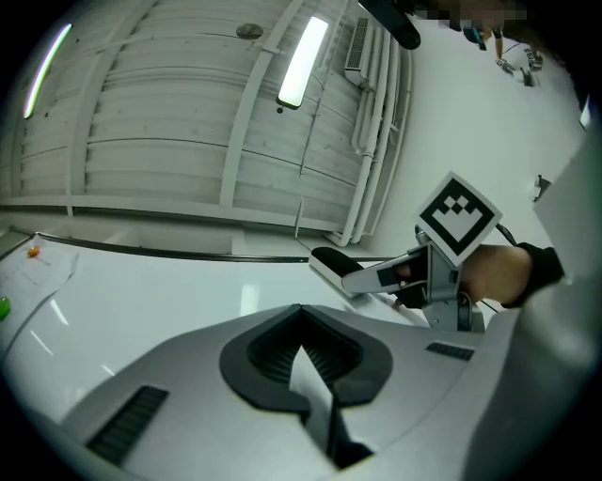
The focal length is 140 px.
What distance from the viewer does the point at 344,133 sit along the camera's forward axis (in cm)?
139.2

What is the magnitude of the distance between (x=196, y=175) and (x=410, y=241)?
7.055ft

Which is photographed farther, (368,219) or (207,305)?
(368,219)

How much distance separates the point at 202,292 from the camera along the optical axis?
148mm

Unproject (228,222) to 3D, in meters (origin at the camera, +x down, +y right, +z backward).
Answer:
(-0.162, -0.692, -1.286)

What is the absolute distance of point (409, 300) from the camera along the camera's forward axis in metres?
0.136

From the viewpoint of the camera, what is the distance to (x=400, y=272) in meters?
0.129

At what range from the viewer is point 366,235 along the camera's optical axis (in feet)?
5.414

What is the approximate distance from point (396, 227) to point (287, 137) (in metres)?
1.490

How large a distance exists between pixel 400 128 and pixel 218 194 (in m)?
2.115

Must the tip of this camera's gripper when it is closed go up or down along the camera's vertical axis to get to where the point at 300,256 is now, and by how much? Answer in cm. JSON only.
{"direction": "down", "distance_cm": 7.8}

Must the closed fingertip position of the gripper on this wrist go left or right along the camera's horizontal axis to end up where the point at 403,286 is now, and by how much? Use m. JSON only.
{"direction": "right", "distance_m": 0.101}

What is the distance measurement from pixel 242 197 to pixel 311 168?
785 mm

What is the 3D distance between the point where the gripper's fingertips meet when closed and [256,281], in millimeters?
111

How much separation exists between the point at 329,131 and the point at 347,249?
1336 millimetres

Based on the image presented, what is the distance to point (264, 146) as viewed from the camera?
1.164m

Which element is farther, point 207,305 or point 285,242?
point 285,242

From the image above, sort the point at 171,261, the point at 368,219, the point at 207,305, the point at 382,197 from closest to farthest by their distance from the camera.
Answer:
the point at 207,305 → the point at 171,261 → the point at 382,197 → the point at 368,219

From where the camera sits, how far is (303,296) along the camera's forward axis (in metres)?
0.190

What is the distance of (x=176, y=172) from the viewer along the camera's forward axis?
0.937 m

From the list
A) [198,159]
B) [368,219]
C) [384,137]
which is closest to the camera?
[198,159]

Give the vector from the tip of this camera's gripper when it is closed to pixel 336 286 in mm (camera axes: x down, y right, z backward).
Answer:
(24, 52, -112)

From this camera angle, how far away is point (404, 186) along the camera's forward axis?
132.4cm

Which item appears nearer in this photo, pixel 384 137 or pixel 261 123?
pixel 261 123

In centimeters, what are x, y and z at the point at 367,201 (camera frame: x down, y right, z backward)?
(-39.9, 72.0, -140.3)

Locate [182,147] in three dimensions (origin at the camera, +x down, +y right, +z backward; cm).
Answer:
(-77.9, -100.3, -88.0)

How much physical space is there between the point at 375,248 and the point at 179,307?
72.89 inches
